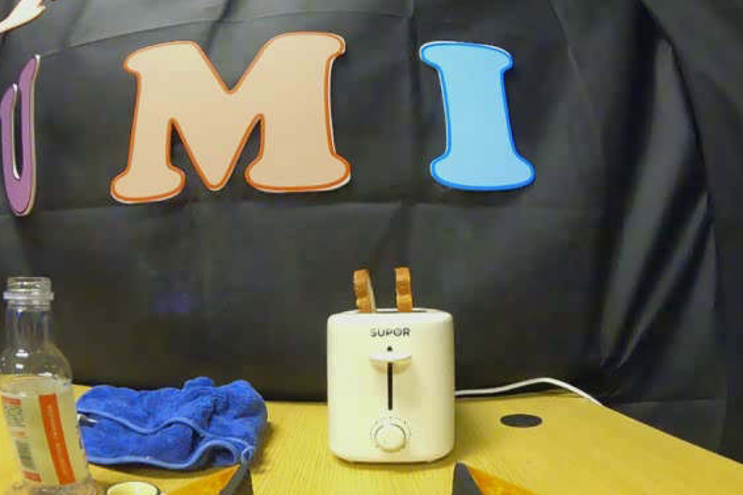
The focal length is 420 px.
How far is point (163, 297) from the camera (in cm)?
63.4
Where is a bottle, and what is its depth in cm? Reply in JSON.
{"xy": [51, 486], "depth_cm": 22.4}
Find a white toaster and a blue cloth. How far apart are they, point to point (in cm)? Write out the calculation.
White toaster: at (390, 348), depth ≈ 39.7 cm
Blue cloth: at (192, 427), depth ≈ 39.2 cm
Offset in the image plane ≈ 22.4 cm
Depth offset = 39.7 − 39.2 = 0.5 cm
Straight-line distance = √(offset in the image plane² + depth offset²) = √(22.4² + 0.5²) = 22.4 cm
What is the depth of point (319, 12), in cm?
61.1
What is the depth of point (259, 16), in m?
0.608
